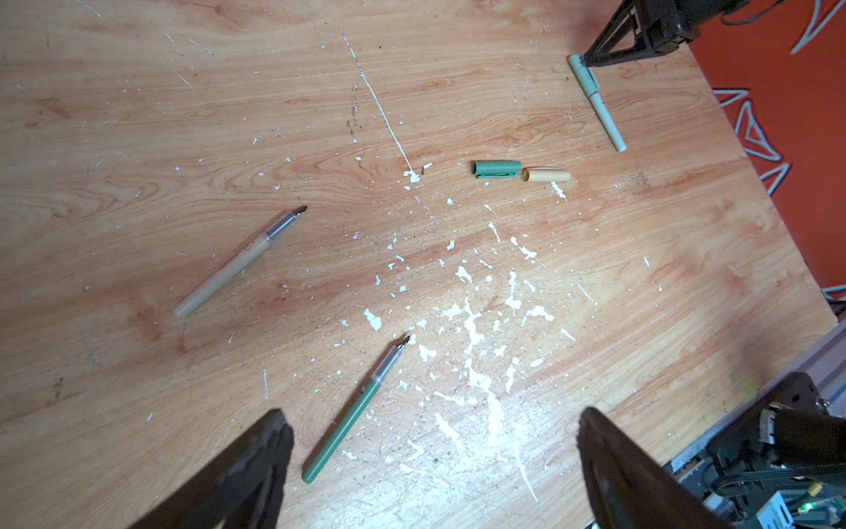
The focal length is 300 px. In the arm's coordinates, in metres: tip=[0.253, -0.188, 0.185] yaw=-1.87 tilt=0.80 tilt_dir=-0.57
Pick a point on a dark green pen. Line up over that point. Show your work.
Dark green pen: pixel (353, 411)
Spot straight below the gripper: (375, 379)
Gap right in the picture ≈ -0.016 m
Gap up in the picture ≈ -0.022 m
Picture right, in the arm's axes = (cos(yaw), sin(yaw)) = (cos(-1.87), sin(-1.87)) = (-0.295, -0.956)
Picture up, in the arm's axes = (-sin(yaw), cos(yaw)) = (0.956, -0.295)
Move = gap right · picture right + gap up · picture up = -0.016 · (-0.295, -0.956) + (-0.022) · (0.956, -0.295) = (-0.016, 0.022) m
Goal = tip + move = (0.253, -0.188) + (-0.016, 0.022) = (0.237, -0.166) m
Length of the move = √((-0.016)² + 0.022²) = 0.027 m
Lined up before the move (within 0.02 m)? 0.027 ≥ 0.02, so no
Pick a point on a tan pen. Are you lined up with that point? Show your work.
Tan pen: pixel (238, 263)
Spot straight below the gripper: (375, 379)
Gap right in the picture ≈ -0.114 m
Gap up in the picture ≈ 0.084 m
Picture right, in the arm's axes = (cos(yaw), sin(yaw)) = (cos(-1.87), sin(-1.87)) = (-0.295, -0.956)
Picture up, in the arm's axes = (-sin(yaw), cos(yaw)) = (0.956, -0.295)
Move = gap right · picture right + gap up · picture up = -0.114 · (-0.295, -0.956) + 0.084 · (0.956, -0.295) = (0.114, 0.084) m
Goal = tip + move = (0.253, -0.188) + (0.114, 0.084) = (0.367, -0.104) m
Length of the move = √(0.114² + 0.084²) = 0.142 m
Lined up (within 0.02 m)? 0.142 ≥ 0.02, so no
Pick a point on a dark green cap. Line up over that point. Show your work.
Dark green cap: pixel (497, 168)
Spot straight below the gripper: (375, 379)
Gap right in the picture ≈ 0.122 m
Gap up in the picture ≈ 0.200 m
Picture right, in the arm's axes = (cos(yaw), sin(yaw)) = (cos(-1.87), sin(-1.87)) = (-0.295, -0.956)
Picture up, in the arm's axes = (-sin(yaw), cos(yaw)) = (0.956, -0.295)
Move = gap right · picture right + gap up · picture up = 0.122 · (-0.295, -0.956) + 0.200 · (0.956, -0.295) = (0.155, -0.176) m
Goal = tip + move = (0.253, -0.188) + (0.155, -0.176) = (0.408, -0.364) m
Length of the move = √(0.155² + (-0.176)²) = 0.235 m
Lined up before the move (within 0.02 m)? 0.235 ≥ 0.02, so no
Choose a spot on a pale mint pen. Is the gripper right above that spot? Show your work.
Pale mint pen: pixel (607, 119)
Spot straight below the gripper: (375, 379)
Gap right in the picture ≈ 0.291 m
Gap up in the picture ≈ 0.297 m
Picture right, in the arm's axes = (cos(yaw), sin(yaw)) = (cos(-1.87), sin(-1.87)) = (-0.295, -0.956)
Picture up, in the arm's axes = (-sin(yaw), cos(yaw)) = (0.956, -0.295)
Move = gap right · picture right + gap up · picture up = 0.291 · (-0.295, -0.956) + 0.297 · (0.956, -0.295) = (0.198, -0.366) m
Goal = tip + move = (0.253, -0.188) + (0.198, -0.366) = (0.451, -0.554) m
Length of the move = √(0.198² + (-0.366)²) = 0.416 m
Lined up (within 0.02 m)? 0.416 ≥ 0.02, so no
